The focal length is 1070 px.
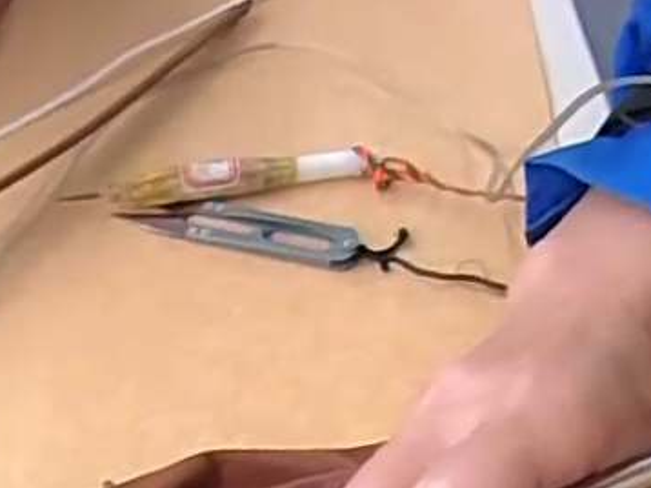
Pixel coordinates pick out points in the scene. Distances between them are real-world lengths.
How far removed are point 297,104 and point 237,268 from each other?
110mm

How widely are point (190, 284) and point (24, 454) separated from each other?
0.10 metres

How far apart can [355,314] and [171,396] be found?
0.254 feet

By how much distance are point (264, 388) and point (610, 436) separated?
0.16 metres

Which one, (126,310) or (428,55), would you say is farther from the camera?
(428,55)

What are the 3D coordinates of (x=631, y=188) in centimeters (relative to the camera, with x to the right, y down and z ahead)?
(8.9, -1.5, 32.4)

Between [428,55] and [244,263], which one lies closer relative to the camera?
[244,263]

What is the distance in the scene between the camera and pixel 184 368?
39.1cm

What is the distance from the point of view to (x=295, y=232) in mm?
435

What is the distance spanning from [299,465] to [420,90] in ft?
0.73

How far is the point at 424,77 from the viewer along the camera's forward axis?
0.51m

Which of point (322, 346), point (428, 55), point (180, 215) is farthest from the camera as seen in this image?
point (428, 55)

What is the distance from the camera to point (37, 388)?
0.38 meters

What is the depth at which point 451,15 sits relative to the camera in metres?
0.54

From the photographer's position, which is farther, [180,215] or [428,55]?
[428,55]

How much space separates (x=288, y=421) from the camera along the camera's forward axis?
0.37m

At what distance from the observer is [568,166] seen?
337 millimetres

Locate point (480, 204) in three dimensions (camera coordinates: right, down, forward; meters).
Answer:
(0.061, -0.015, 0.438)

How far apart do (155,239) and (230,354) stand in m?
0.07

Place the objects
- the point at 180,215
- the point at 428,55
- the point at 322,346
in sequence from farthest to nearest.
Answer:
1. the point at 428,55
2. the point at 180,215
3. the point at 322,346

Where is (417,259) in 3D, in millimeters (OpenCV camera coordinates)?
(36, 7, 428)

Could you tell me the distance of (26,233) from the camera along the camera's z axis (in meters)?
0.43

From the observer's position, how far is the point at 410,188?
453mm
